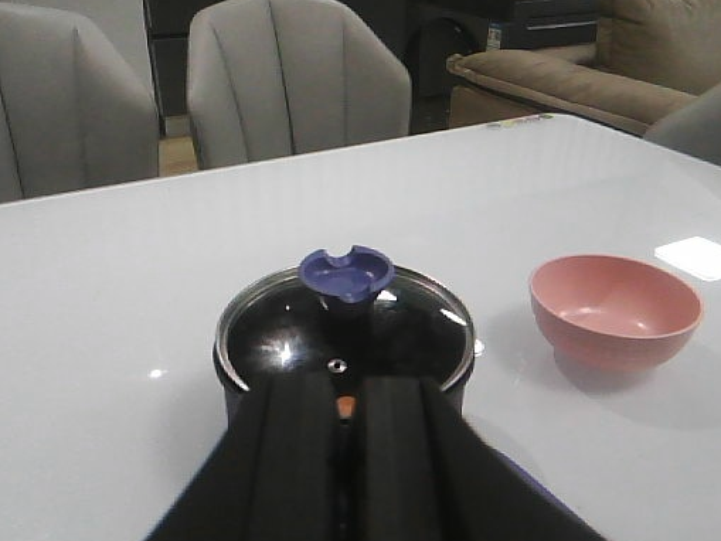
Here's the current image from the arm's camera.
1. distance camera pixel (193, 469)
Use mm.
468mm
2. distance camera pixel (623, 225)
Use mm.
809mm
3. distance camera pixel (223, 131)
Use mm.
1278mm
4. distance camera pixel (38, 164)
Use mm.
1227mm
